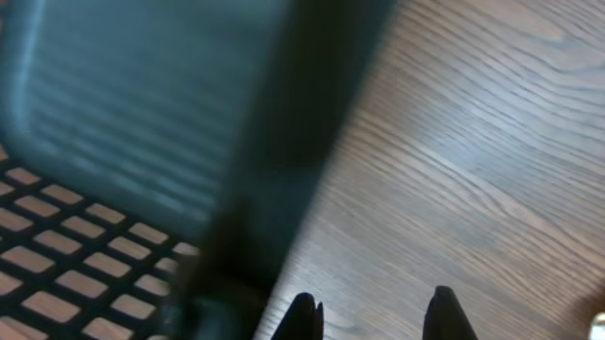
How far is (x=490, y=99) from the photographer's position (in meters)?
0.313

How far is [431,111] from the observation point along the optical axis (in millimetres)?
325

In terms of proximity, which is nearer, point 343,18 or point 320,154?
point 343,18

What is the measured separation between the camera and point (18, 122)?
391 mm

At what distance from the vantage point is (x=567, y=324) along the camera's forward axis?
0.335 metres

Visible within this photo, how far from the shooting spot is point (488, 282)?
0.342 metres

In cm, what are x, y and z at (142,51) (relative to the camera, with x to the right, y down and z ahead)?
(-12.4, -9.3, 35.8)

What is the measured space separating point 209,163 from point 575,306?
31.8 centimetres

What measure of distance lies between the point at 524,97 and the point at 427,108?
0.236 feet

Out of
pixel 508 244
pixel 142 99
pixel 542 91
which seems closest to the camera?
pixel 542 91

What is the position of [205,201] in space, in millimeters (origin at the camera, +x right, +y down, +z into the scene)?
(-78, 26, 375)

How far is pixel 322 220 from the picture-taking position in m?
0.363

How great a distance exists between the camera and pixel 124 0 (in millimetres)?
352

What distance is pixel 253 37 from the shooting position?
336 mm

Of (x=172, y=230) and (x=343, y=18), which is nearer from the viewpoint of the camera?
(x=343, y=18)

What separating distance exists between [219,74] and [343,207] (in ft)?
0.468

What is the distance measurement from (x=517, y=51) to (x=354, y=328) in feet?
0.854

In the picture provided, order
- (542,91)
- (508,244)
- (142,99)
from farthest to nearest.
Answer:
1. (142,99)
2. (508,244)
3. (542,91)

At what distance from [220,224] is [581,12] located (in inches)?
12.50

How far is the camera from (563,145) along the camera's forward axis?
0.307 metres

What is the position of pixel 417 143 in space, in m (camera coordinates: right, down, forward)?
(0.089, -0.020, 0.332)

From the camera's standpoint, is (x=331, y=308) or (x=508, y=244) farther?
(x=331, y=308)

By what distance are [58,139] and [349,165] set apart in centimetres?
24.3
